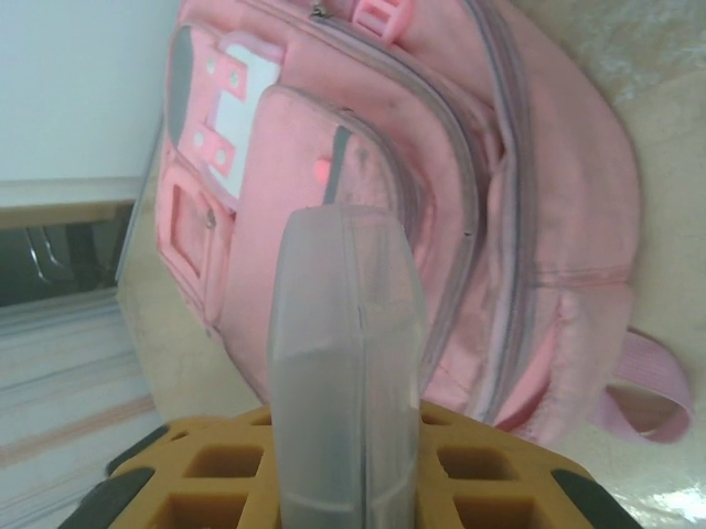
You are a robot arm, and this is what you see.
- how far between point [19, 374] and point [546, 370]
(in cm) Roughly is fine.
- About 93 centimeters.
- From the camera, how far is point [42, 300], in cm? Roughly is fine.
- About 87 centimeters.
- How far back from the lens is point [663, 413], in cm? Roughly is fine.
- About 22 centimeters.
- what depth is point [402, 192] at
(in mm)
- About 204 millimeters.
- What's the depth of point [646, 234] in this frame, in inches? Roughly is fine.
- About 8 inches.
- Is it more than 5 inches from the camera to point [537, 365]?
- Yes.
